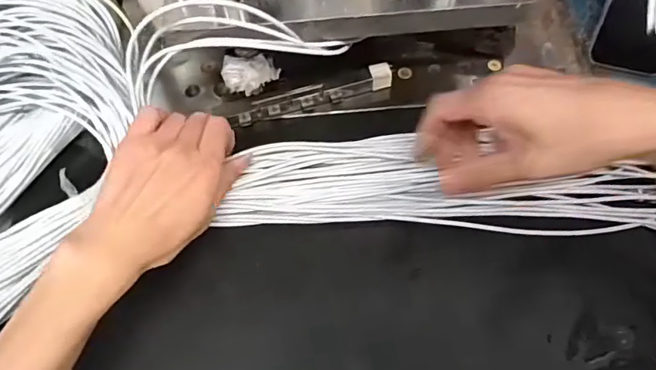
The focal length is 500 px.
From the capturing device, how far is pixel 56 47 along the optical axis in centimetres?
40.4

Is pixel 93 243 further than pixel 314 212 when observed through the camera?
No

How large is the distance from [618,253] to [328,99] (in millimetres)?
276

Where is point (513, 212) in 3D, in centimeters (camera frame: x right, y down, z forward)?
(15.4, 2.2, 41.8)

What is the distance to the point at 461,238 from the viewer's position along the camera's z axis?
1.328ft

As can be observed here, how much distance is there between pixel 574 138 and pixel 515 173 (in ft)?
0.13

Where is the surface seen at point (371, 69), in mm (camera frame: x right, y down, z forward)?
(41, -110, 471)

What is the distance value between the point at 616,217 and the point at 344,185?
22.4 centimetres

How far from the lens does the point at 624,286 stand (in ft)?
1.29

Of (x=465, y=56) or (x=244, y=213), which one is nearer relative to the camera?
(x=244, y=213)

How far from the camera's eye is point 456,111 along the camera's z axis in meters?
0.33

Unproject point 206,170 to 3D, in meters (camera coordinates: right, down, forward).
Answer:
(-0.090, -0.011, 0.369)

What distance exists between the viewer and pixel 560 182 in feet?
1.41

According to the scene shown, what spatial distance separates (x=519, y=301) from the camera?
15.32 inches

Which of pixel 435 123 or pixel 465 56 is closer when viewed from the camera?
pixel 435 123

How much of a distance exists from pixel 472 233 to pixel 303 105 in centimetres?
19.0

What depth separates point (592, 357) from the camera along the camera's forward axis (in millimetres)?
375

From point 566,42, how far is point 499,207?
0.684ft

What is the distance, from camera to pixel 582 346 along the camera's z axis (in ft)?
1.24

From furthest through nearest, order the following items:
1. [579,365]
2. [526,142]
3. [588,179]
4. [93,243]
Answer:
[588,179], [579,365], [93,243], [526,142]

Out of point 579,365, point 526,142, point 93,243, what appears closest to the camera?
point 526,142

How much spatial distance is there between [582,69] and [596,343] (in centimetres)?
26.2

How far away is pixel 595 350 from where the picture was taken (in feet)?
1.24
